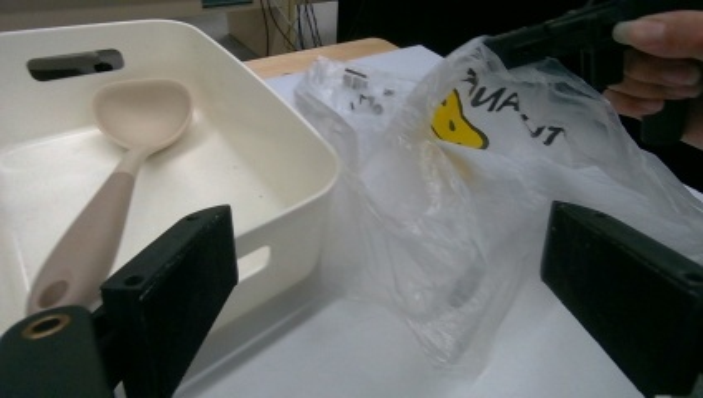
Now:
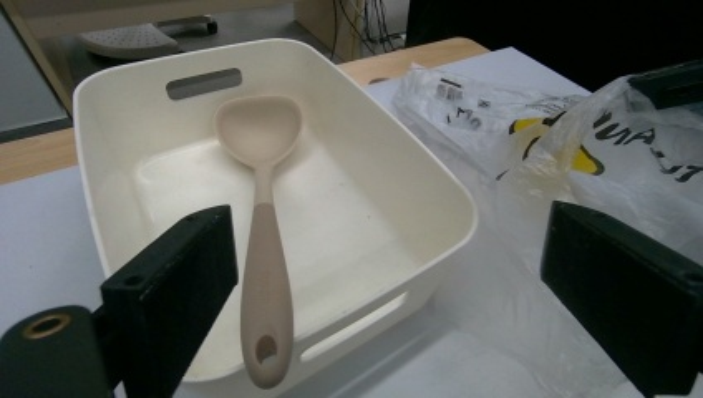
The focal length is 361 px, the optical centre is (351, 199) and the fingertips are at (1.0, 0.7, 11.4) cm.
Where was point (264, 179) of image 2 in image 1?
[132, 156]
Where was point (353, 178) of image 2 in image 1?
[247, 159]
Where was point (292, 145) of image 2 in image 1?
[180, 128]
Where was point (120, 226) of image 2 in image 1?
out of view
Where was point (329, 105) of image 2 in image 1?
[218, 86]
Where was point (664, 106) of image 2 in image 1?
[514, 65]
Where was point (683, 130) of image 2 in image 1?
[534, 88]
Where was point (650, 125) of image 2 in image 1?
[510, 87]
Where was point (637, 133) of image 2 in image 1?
[505, 99]
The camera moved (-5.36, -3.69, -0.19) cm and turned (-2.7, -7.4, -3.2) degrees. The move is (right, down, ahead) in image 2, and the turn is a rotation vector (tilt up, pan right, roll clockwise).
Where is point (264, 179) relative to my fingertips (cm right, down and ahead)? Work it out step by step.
In image 1: (132, 156)
Lens distortion: small
With the camera's turn undone = (132, 156) rotated by (2.7, 7.4, 3.2) degrees = (193, 132)
Shift in x = 193 − 264 = -71 px
Pixels from centre = 193 − 351 = -158 px
Depth = (focal length × move right − pixels from centre × move ahead) / shift = (361 × (-5.36) − (-158) × (-0.19)) / (-71) = (-1934.96 − 30.02) / (-71) = -1964.98 / (-71) = 27.7 cm
Right of the camera = (x − centre x) × depth / focal length = (264 − 351) × 27.7 / 361 = -6.7 cm
Down from the camera = (y − centre y) × depth / focal length = (179 − 199) × 27.7 / 361 = -1.5 cm
From the fingertips = (right, down, depth) − fingertips = (-6.7, -1.5, 27.7) − (1.0, 0.7, 11.4) = (-7.7, -2.2, 16.3) cm
Between the fingers? no
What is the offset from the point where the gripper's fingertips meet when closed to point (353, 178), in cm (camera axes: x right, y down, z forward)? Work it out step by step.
In image 1: (247, 159)
Lens distortion: small
With the camera's turn undone = (247, 159) rotated by (2.7, 7.4, 3.2) degrees = (298, 139)
Shift in x = 298 − 353 = -55 px
Pixels from centre = 298 − 351 = -53 px
Depth = (focal length × move right − pixels from centre × move ahead) / shift = (361 × (-5.36) − (-53) × (-0.19)) / (-55) = (-1934.96 − 10.07) / (-55) = -1945.03 / (-55) = 35.4 cm
Right of the camera = (x − centre x) × depth / focal length = (353 − 351) × 35.4 / 361 = 0.2 cm
Down from the camera = (y − centre y) × depth / focal length = (178 − 199) × 35.4 / 361 = -2.1 cm
From the fingertips = (right, down, depth) − fingertips = (0.2, -2.1, 35.4) − (1.0, 0.7, 11.4) = (-0.8, -2.8, 24.0) cm
Between the fingers? no
